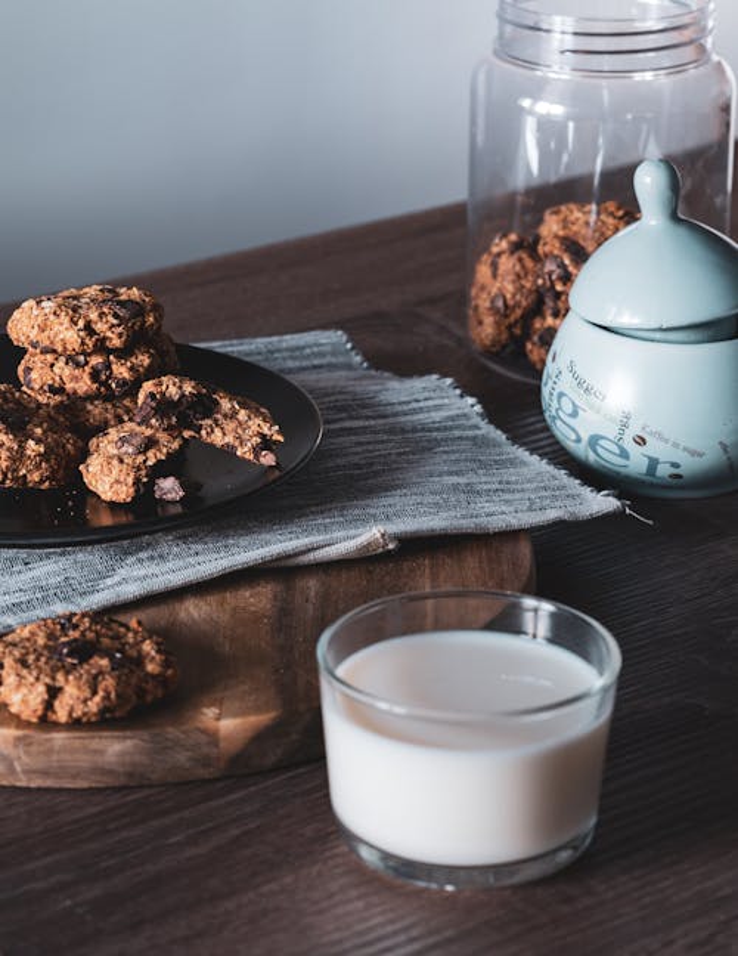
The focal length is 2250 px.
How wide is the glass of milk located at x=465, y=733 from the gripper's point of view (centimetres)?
8.8 cm
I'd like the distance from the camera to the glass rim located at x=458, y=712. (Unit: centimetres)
64.3 cm
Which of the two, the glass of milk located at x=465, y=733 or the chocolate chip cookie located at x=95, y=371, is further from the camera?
the chocolate chip cookie
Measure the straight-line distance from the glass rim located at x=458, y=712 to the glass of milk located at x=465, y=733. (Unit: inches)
0.5 in
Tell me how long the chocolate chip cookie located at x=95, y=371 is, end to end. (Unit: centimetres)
6.3 cm
